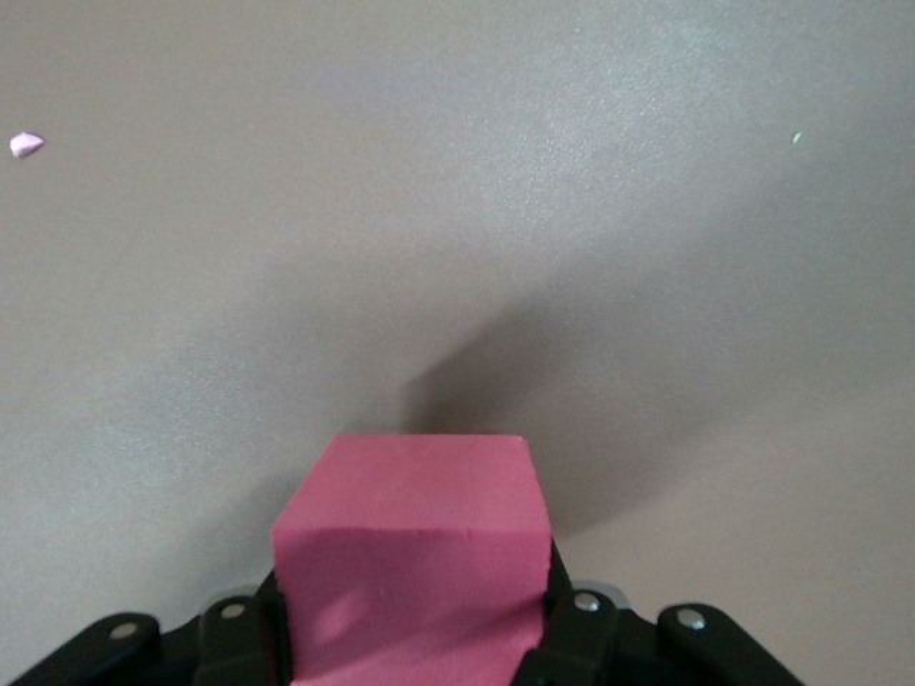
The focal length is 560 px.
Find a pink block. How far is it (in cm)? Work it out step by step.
Location: (411, 539)
Edges: (275, 560), (548, 560)
Size in pixels = 548 - 275 = 273 px
Actual size ≈ 5.7 cm
Distance = focal length · actual size / size in pixels = 560 · 5.7 / 273 = 11.7 cm
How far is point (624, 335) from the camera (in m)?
0.19
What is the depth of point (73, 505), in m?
0.22
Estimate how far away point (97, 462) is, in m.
0.21
